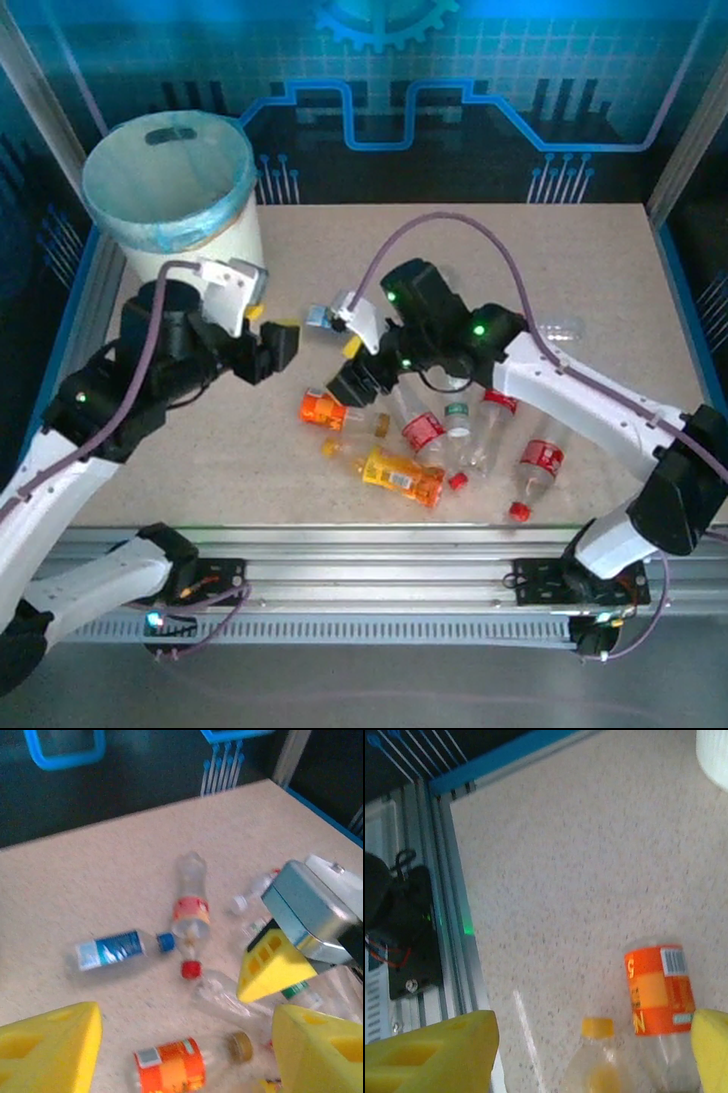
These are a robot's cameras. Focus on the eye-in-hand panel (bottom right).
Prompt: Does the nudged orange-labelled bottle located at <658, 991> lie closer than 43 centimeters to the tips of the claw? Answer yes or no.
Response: yes

